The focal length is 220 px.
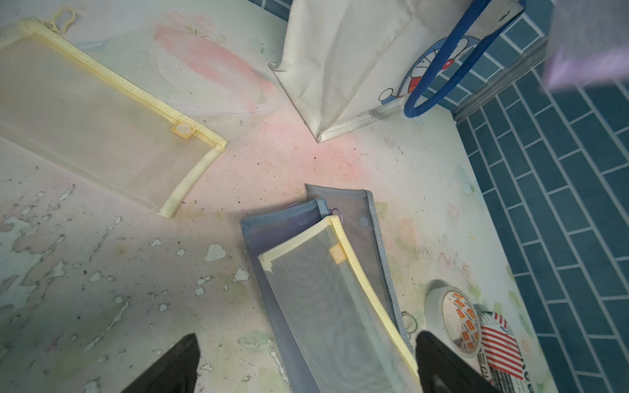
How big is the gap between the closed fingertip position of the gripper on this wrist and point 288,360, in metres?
0.161

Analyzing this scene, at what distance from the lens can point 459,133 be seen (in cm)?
73.0

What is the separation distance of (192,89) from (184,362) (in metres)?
0.308

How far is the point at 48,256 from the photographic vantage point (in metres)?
0.176

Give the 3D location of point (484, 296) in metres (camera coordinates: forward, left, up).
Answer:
(0.423, -0.339, -0.155)

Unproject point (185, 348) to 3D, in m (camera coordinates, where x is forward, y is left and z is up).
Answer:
(0.083, 0.046, -0.049)

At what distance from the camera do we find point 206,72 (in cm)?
30.9

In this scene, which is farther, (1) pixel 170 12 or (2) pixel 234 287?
(1) pixel 170 12

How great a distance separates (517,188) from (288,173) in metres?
0.638

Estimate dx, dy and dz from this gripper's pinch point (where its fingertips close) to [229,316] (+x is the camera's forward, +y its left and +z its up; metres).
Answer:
(0.122, 0.077, -0.048)

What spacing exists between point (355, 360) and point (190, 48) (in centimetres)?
44.2

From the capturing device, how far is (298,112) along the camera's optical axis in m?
0.364

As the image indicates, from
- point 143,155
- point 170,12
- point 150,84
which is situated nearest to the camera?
point 143,155

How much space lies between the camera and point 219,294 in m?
0.221

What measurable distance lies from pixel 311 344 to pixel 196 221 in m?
0.176

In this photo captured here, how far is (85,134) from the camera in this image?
0.216m

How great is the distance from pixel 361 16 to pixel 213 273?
1.049 feet

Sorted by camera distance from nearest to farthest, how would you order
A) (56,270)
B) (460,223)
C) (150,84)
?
(56,270)
(150,84)
(460,223)

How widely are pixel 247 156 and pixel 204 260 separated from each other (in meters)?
0.135

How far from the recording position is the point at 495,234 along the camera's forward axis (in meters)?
0.534

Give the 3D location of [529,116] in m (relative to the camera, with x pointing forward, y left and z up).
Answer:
(0.574, -0.577, 0.229)

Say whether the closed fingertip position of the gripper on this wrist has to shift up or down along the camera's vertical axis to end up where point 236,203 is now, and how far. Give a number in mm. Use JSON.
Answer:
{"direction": "up", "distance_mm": 58}

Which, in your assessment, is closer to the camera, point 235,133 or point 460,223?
point 235,133

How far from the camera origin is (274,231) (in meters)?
0.256

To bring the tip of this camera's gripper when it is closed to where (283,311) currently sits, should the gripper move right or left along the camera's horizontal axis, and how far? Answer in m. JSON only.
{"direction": "left", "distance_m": 0.026}

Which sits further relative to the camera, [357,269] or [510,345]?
[510,345]

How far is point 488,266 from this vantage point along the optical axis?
469 millimetres
